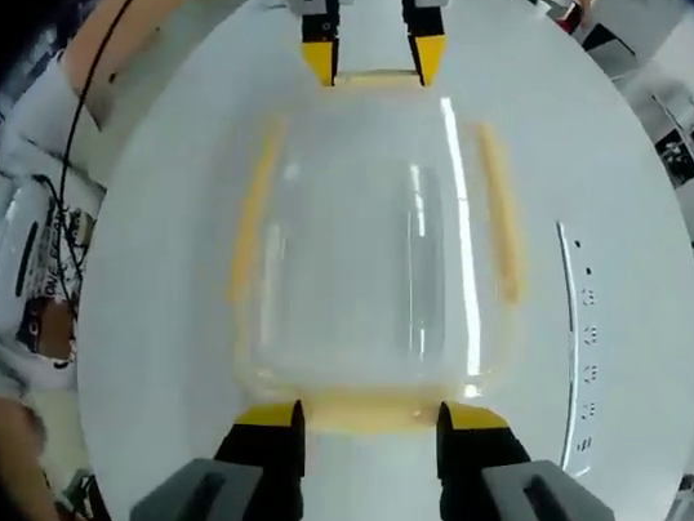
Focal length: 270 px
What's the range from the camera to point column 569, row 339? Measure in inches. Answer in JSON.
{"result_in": 7.6}
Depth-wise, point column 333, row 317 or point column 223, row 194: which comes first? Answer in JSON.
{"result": "point column 333, row 317"}
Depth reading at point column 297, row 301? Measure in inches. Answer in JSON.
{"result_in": 8.2}
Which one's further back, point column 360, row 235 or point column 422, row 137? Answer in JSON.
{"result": "point column 422, row 137"}
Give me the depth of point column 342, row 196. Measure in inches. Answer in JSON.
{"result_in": 9.3}
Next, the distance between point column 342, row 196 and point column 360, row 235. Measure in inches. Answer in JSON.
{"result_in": 1.6}
